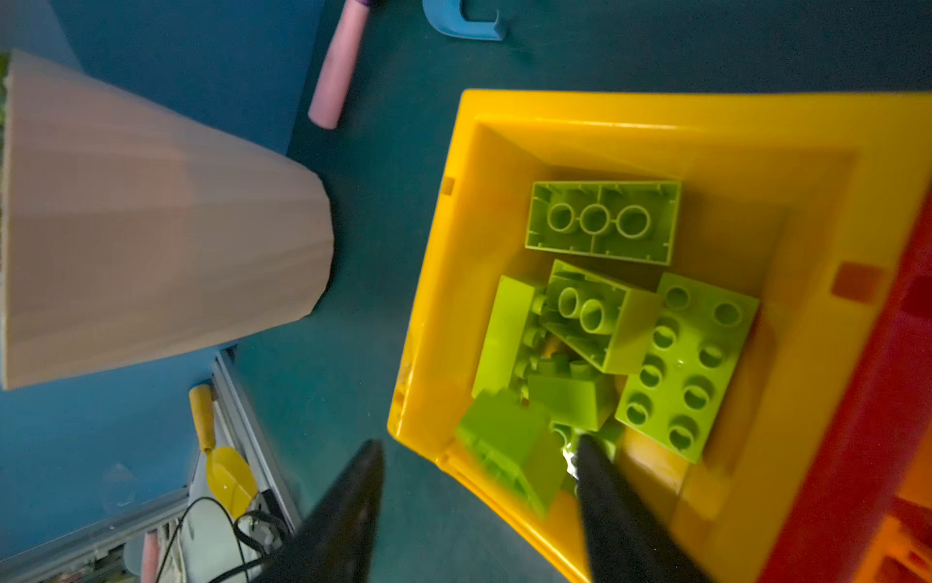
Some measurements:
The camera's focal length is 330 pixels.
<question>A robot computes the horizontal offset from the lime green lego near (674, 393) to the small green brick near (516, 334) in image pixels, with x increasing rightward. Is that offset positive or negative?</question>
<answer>negative</answer>
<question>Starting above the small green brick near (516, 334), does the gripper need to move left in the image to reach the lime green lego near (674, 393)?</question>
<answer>no</answer>
